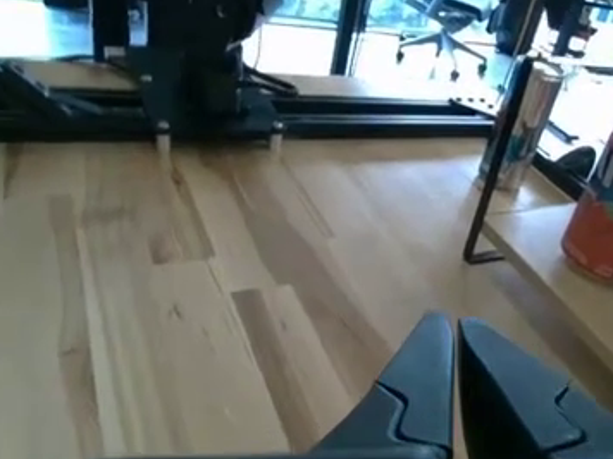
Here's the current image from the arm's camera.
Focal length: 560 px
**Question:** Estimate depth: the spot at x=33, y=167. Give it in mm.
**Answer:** Approximately 505 mm.

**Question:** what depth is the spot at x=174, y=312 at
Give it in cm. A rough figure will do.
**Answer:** Approximately 39 cm.

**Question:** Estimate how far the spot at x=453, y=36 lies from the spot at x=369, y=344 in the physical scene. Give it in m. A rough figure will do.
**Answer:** Approximately 3.66 m.

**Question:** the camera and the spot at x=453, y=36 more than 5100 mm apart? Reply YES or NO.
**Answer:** NO.

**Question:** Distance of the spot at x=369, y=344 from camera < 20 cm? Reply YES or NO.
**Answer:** NO.

